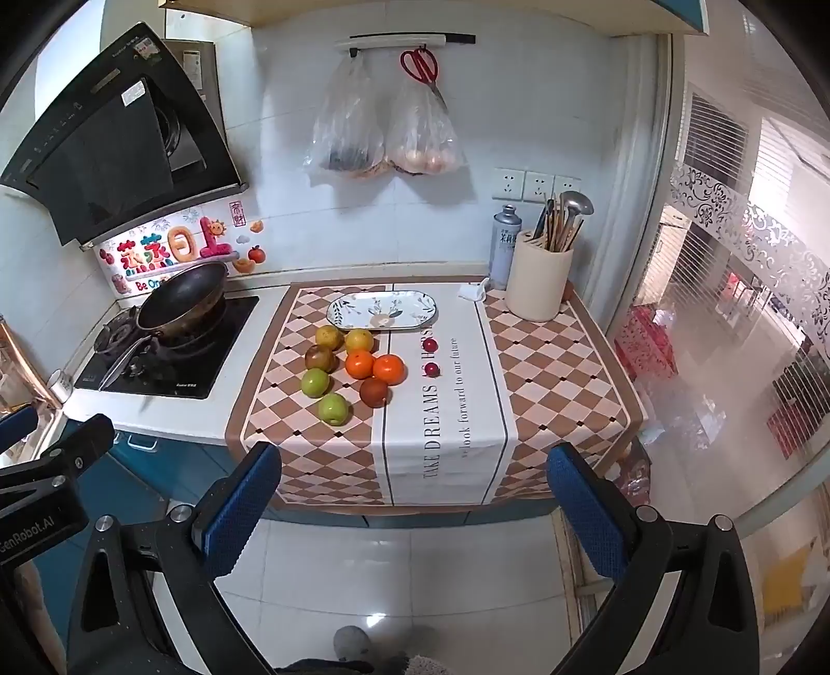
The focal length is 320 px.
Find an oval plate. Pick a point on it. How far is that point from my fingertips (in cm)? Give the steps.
Where the fingertips would meet: pixel (415, 441), depth ~ 12.9 cm
Oval plate: pixel (382, 310), depth ~ 83.1 cm
Forward = object depth - fingertip depth = 83.1 - 12.9 = 70.2 cm
Right of the fingertips ~ -8.1 cm
Down from the fingertips ~ -14.7 cm
Straight-line distance = sqrt(forward**2 + right**2 + down**2) = sqrt(70.2**2 + (-8.1)**2 + (-14.7)**2) = 72.2 cm
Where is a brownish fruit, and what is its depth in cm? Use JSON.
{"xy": [373, 390], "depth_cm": 59.4}
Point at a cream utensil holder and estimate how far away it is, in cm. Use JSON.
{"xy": [537, 280], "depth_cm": 71.7}
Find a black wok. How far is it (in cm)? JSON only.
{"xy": [177, 306], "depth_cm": 77.4}
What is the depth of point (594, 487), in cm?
7.8
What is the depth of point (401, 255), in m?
0.926
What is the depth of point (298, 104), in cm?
58.5
